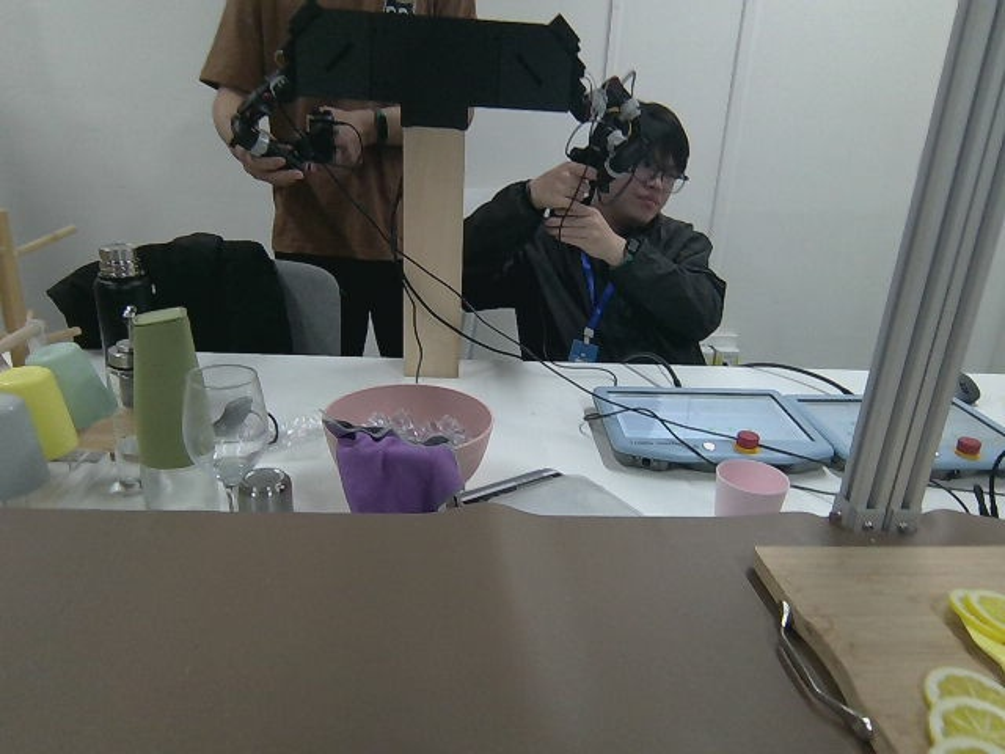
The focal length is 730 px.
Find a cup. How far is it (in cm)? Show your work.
Location: (751, 487)
Edges: (716, 487), (789, 487)
Size in the image = 789 - 716 = 73 px
Actual size ≈ 7.8 cm
Depth = focal length · actual size / size in the image = 730 · 7.8 / 73 = 78.0 cm
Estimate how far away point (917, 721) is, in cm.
42.1
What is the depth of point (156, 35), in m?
2.16
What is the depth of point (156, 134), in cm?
226.3
